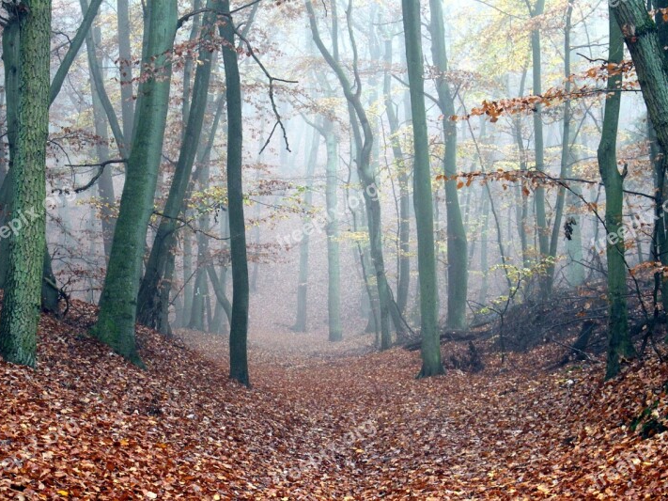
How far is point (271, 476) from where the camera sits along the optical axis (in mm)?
7184

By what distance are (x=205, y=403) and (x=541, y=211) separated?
37.2 feet

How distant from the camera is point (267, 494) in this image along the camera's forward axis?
644 centimetres

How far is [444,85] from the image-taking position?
724 inches

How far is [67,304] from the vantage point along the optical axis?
34.1 feet

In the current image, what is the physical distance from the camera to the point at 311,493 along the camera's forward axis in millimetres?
6738

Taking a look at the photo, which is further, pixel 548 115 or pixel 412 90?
pixel 548 115

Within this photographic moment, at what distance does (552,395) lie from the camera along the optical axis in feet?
29.6

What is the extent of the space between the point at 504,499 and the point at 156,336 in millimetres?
8012

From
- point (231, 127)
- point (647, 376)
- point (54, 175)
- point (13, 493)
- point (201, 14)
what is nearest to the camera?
point (13, 493)

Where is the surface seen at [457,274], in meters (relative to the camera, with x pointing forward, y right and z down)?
(17.76, 3.49, 0.69)

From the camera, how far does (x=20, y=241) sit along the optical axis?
738 centimetres

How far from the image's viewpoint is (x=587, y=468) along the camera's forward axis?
572cm

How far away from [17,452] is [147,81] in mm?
6333

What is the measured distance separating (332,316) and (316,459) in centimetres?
1804

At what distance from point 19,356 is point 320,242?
104ft

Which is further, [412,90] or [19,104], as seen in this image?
[412,90]

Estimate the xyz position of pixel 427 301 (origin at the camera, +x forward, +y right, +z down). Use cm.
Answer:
(1300, 193, 105)

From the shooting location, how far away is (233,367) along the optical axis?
39.3ft

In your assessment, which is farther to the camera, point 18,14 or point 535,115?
point 535,115

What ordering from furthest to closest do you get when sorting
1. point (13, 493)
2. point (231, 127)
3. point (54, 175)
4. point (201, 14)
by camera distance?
point (201, 14) > point (54, 175) > point (231, 127) > point (13, 493)

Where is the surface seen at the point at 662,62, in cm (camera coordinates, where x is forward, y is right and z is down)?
(608, 321, -184)

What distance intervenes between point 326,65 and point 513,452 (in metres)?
20.9
